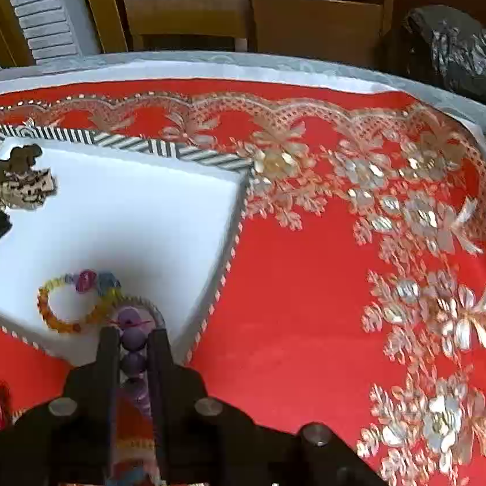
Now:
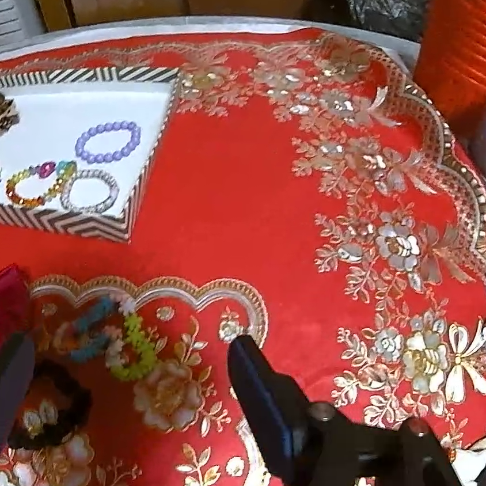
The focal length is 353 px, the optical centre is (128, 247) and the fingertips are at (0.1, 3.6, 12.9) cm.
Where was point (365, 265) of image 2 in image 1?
[404, 447]
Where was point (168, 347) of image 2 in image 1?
out of view
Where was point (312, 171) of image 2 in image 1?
[382, 325]
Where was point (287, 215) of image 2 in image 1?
[344, 385]
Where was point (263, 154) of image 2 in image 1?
[335, 292]
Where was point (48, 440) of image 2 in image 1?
out of view
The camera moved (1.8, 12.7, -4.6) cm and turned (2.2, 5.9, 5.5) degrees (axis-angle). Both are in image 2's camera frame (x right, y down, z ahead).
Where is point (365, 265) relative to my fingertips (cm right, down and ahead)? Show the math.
In image 1: (404, 447)
Lens distortion: too large to triangulate
Depth: about 23.7 cm
Right of the camera: about 19.1 cm
Down from the camera: about 1.4 cm
Offset = (right, down, depth) - fingertips = (19.1, 1.4, 23.7) - (0.1, 3.6, 12.9) = (19.0, -2.2, 10.8) cm
Is that point where the fingertips would close? no
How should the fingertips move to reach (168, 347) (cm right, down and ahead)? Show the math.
In image 1: out of view, so can't triangulate
Depth: about 23.4 cm
Right of the camera: about 2.8 cm
Down from the camera: about 6.8 cm
Offset = (right, down, depth) - fingertips = (2.8, 6.8, 23.4) - (0.1, 3.6, 12.9) = (2.7, 3.2, 10.5) cm
Is that point where the fingertips would close? no
